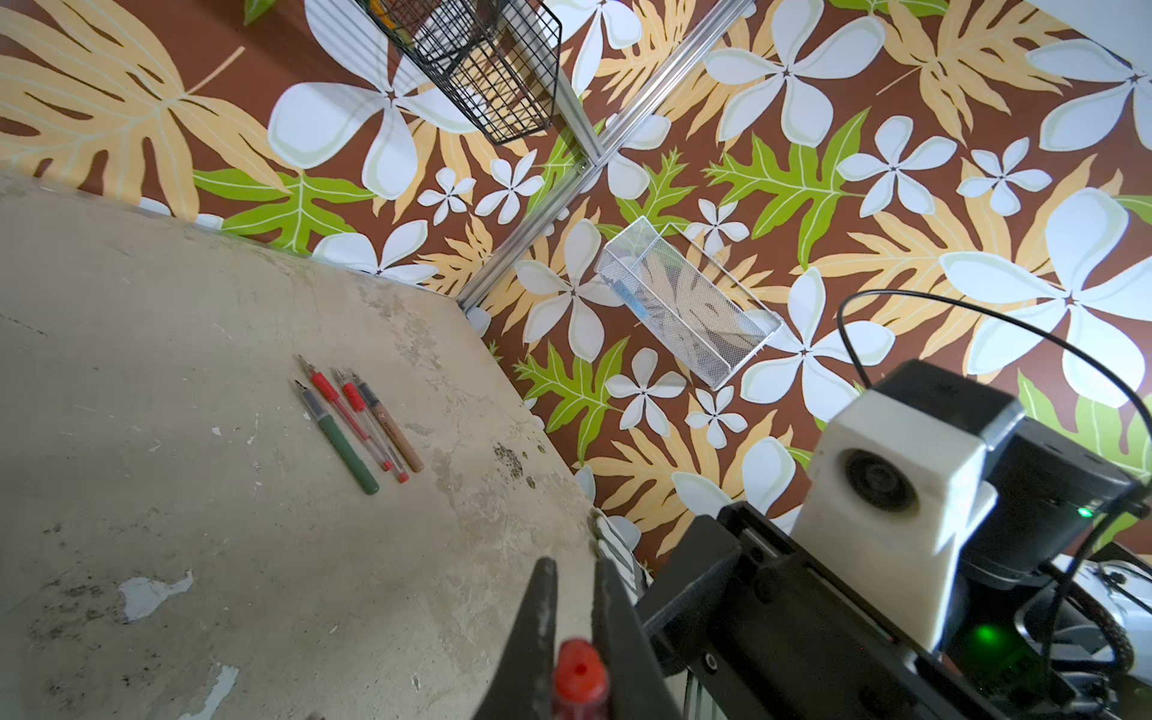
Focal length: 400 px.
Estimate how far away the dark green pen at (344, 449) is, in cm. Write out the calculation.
Actual size ~ 12.3 cm
Opposite edges: (297, 381), (375, 493)
Size in the image = sqrt((375 - 297)**2 + (493 - 381)**2) = 136 px
Depth = focal length * actual size / size in the image = 400 * 12.3 / 136 = 36.2 cm
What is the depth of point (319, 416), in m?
0.367
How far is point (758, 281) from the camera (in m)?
0.676
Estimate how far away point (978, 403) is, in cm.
11.0
